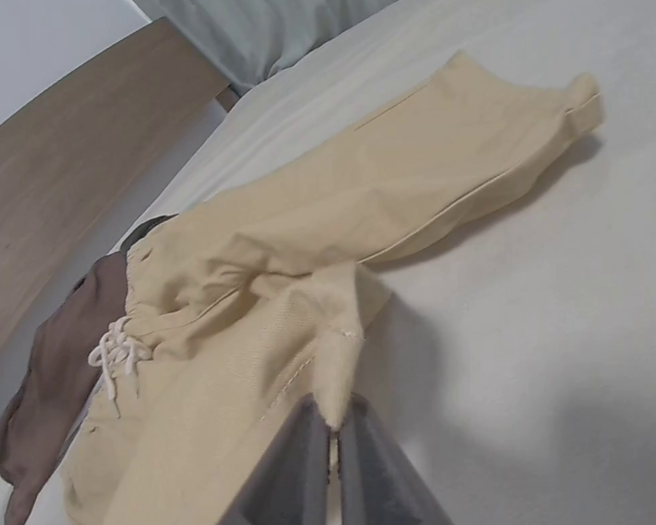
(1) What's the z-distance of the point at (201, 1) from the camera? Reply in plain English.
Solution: Looking through the camera, the point at (201, 1) is about 101.8 cm away.
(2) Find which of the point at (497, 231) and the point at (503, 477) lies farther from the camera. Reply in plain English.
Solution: As for the point at (497, 231) and the point at (503, 477), the farther away is the point at (497, 231).
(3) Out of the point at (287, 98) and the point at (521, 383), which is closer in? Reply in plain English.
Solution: Looking at the point at (287, 98) and the point at (521, 383), the camera sits closer to the point at (521, 383).
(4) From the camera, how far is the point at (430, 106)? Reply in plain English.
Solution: The depth of the point at (430, 106) is 28.5 cm.
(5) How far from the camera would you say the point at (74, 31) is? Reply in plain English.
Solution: The point at (74, 31) has a depth from the camera of 88.2 cm.
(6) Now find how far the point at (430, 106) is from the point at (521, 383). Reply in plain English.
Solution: The estimated distance from the point at (430, 106) to the point at (521, 383) is 24.7 cm.
